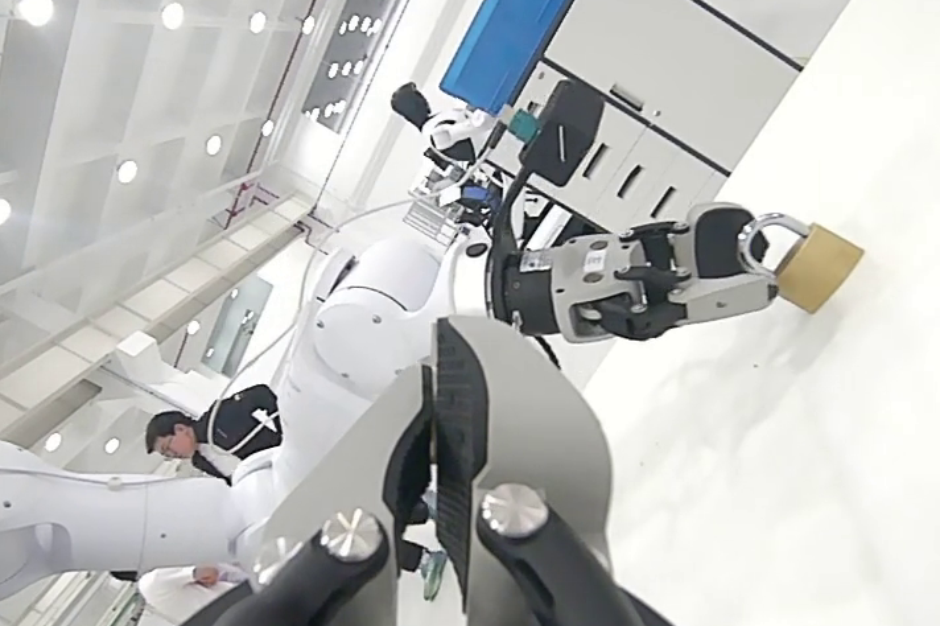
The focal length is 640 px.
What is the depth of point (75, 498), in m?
0.563
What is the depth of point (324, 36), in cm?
650.1
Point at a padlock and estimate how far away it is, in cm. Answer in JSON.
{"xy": [815, 268], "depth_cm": 35.6}
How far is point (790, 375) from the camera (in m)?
0.363
